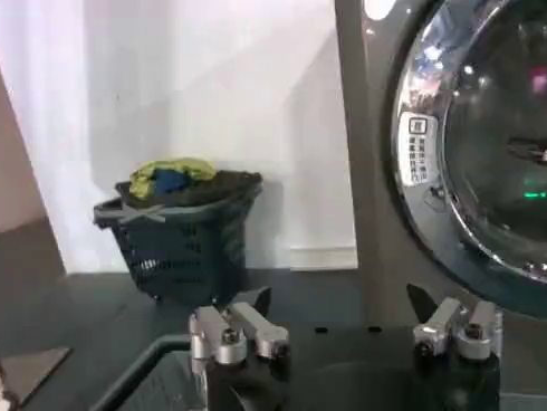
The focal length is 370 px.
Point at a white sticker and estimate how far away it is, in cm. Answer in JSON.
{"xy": [416, 124], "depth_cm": 51.1}
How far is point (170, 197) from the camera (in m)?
1.069
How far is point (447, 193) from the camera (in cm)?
53.9
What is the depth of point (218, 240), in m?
1.175
